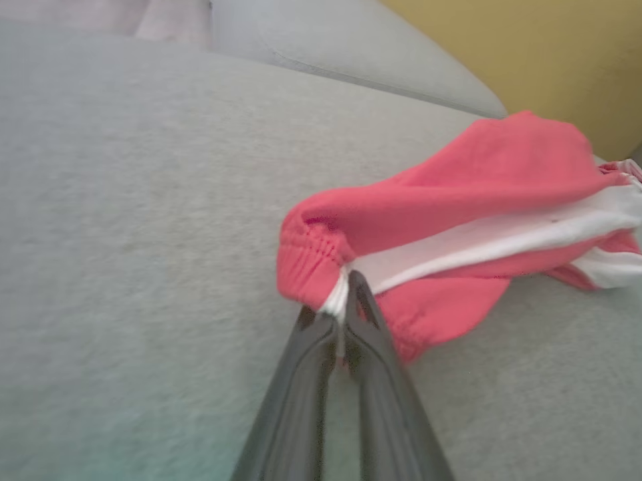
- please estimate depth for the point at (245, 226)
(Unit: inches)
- 5.7 inches, roughly.
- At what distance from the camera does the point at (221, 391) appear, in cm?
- Its depth is about 10.0 centimetres.
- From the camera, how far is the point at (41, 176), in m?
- The depth is 0.133 metres.
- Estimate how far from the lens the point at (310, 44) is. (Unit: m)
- Estimated at 0.520 metres.
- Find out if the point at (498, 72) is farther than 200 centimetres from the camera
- no
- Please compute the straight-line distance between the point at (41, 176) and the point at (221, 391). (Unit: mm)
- approx 113 millimetres
